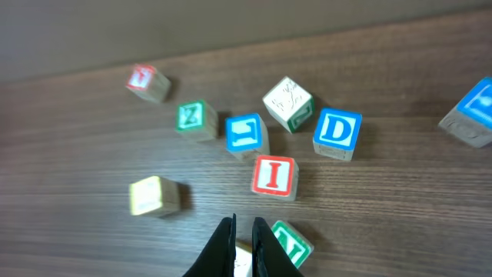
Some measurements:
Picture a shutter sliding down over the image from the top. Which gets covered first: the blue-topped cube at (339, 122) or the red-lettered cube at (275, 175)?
the blue-topped cube
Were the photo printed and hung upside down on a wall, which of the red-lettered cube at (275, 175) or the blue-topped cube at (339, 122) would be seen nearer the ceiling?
the red-lettered cube
